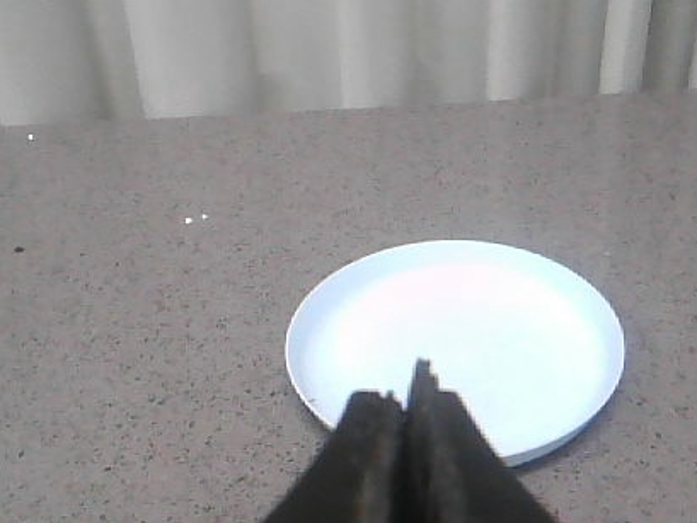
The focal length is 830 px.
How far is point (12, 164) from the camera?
2.382 feet

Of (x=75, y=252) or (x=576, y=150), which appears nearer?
(x=75, y=252)

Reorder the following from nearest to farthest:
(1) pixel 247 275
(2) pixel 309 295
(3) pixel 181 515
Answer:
(3) pixel 181 515 → (2) pixel 309 295 → (1) pixel 247 275

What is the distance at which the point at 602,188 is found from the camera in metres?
0.615

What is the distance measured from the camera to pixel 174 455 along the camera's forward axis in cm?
43.2

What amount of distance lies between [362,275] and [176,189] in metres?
0.213

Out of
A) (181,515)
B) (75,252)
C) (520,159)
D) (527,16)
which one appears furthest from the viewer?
(527,16)

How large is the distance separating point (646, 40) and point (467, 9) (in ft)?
0.544

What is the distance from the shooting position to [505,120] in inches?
28.59

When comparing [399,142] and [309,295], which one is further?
[399,142]

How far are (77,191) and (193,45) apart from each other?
6.64 inches

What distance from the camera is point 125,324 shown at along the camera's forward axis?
1.726ft

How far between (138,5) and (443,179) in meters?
0.301

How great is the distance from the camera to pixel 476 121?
0.727m

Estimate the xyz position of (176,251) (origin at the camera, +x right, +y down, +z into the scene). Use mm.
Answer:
(-119, -7, 591)

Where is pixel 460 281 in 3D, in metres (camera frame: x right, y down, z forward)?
(0.071, 0.013, 0.523)

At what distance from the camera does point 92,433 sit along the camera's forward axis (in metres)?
0.450

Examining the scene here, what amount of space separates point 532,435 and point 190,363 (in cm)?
20.0

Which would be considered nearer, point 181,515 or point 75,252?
point 181,515

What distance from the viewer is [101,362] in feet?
1.635

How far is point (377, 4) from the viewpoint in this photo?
724mm

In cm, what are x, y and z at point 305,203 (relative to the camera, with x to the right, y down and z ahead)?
(-3.2, -4.4, 63.2)

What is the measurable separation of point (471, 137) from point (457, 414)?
2.005 feet
